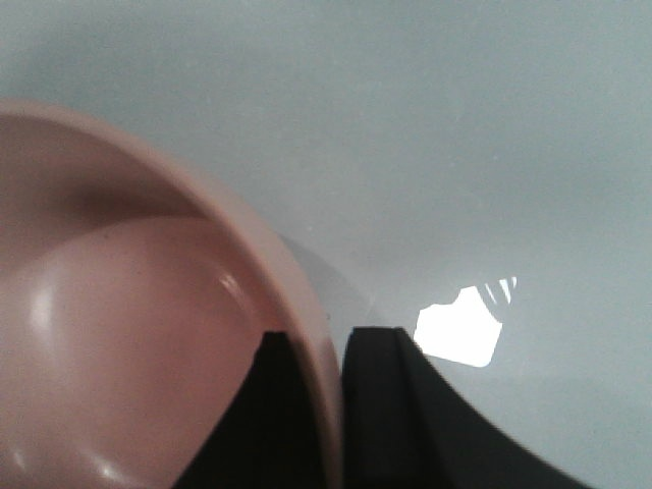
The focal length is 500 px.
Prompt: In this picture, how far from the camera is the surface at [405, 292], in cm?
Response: Estimated at 15.7 centimetres.

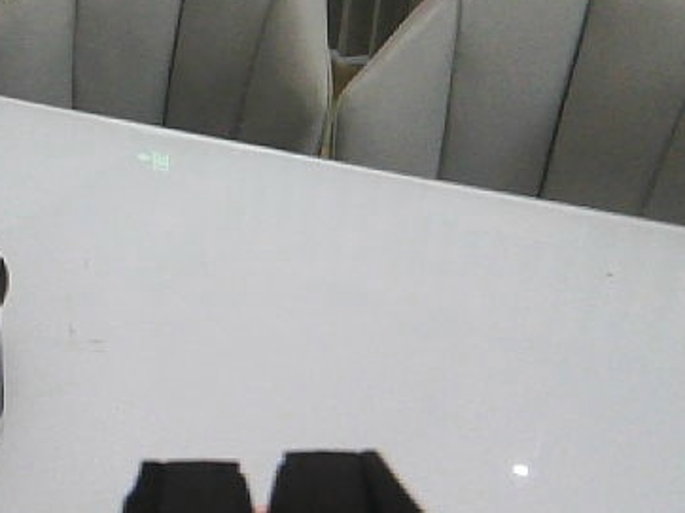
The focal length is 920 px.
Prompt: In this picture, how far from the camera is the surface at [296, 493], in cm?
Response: Estimated at 10.4 centimetres.

